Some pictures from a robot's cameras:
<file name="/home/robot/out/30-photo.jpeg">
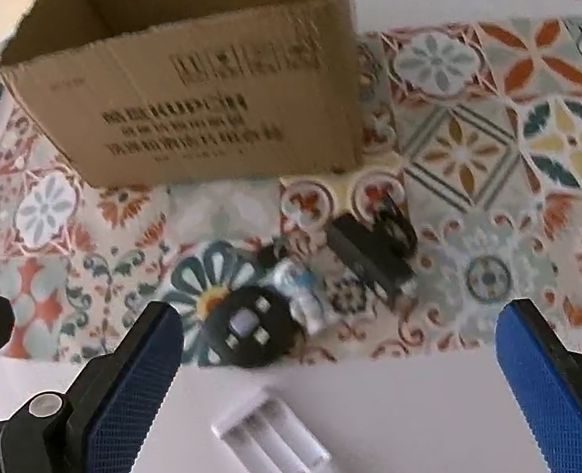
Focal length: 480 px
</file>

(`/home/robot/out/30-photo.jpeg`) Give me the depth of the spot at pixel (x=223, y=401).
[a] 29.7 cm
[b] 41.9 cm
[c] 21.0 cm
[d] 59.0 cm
[a] 29.7 cm
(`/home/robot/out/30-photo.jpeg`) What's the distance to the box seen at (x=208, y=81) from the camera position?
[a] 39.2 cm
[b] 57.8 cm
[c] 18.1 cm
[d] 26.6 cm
[d] 26.6 cm
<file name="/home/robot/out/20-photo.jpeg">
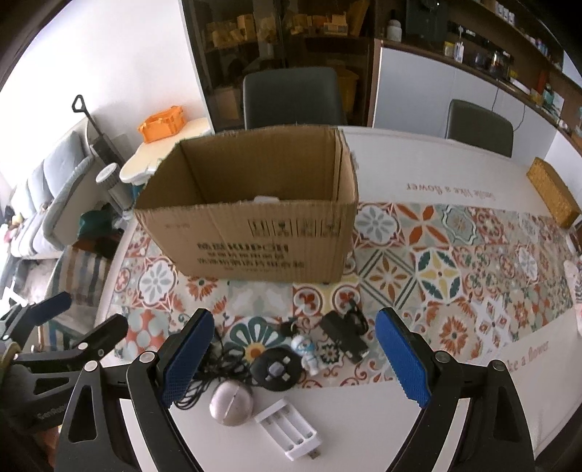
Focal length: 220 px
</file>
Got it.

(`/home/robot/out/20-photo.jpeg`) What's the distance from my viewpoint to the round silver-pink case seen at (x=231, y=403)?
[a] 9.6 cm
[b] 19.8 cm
[b] 19.8 cm
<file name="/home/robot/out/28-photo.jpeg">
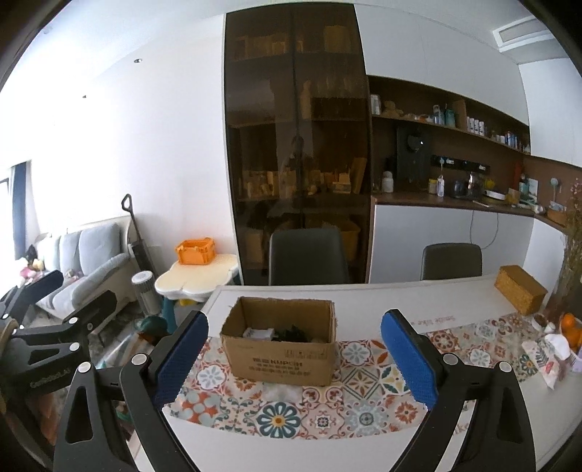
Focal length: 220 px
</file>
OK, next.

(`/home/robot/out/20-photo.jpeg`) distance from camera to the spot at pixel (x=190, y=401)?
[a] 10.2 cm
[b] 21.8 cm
[b] 21.8 cm
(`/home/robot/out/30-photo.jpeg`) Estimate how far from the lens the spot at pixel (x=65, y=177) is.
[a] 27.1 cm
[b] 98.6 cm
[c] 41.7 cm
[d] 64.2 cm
[c] 41.7 cm
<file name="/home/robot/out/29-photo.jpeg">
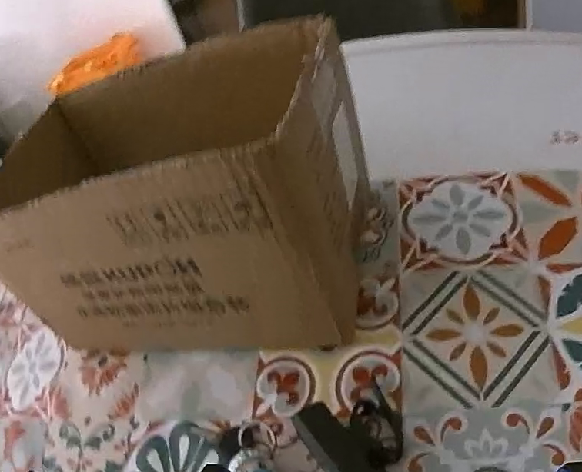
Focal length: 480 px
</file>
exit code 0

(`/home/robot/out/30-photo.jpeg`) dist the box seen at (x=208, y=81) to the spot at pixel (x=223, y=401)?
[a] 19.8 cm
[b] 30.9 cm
[a] 19.8 cm
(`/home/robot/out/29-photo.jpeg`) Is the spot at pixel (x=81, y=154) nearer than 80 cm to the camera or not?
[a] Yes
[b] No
[a] Yes
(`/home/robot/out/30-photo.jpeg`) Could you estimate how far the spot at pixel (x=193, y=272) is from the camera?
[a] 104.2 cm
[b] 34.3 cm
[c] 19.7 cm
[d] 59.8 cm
[b] 34.3 cm
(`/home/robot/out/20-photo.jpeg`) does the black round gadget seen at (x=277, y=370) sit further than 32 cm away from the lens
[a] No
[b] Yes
[a] No
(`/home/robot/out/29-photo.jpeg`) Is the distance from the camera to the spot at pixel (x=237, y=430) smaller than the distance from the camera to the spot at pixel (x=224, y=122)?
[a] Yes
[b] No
[a] Yes
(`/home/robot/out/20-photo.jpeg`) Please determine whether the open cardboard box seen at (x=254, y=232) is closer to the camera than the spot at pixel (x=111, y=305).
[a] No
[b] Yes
[b] Yes
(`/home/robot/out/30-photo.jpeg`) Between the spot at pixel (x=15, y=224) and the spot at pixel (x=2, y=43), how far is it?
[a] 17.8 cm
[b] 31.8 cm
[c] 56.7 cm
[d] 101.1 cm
[d] 101.1 cm
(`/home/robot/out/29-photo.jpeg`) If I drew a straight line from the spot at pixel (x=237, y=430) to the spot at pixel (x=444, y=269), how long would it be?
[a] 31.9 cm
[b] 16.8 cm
[b] 16.8 cm
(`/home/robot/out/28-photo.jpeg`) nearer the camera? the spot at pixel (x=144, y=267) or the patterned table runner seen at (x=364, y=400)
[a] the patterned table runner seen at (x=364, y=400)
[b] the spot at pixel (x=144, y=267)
[a] the patterned table runner seen at (x=364, y=400)
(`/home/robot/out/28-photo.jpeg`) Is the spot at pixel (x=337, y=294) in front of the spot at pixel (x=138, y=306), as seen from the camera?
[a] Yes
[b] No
[a] Yes
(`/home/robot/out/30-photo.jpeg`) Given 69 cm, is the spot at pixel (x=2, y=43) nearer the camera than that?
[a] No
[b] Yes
[a] No
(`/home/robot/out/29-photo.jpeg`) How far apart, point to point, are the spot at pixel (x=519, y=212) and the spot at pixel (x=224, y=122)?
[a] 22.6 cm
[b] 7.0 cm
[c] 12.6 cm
[a] 22.6 cm
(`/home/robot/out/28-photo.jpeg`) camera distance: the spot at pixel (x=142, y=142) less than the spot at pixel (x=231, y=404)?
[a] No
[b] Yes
[a] No
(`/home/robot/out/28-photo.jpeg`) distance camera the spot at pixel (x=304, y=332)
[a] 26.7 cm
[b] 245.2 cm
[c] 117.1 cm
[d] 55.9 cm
[d] 55.9 cm
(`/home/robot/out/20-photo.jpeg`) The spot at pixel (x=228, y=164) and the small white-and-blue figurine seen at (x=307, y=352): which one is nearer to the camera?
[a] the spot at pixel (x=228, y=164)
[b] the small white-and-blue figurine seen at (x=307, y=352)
[b] the small white-and-blue figurine seen at (x=307, y=352)
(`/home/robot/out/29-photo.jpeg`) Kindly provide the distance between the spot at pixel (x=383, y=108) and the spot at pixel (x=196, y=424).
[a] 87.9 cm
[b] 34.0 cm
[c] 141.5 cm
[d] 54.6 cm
[b] 34.0 cm
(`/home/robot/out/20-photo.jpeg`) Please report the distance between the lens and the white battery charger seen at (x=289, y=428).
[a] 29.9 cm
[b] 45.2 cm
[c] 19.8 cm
[c] 19.8 cm
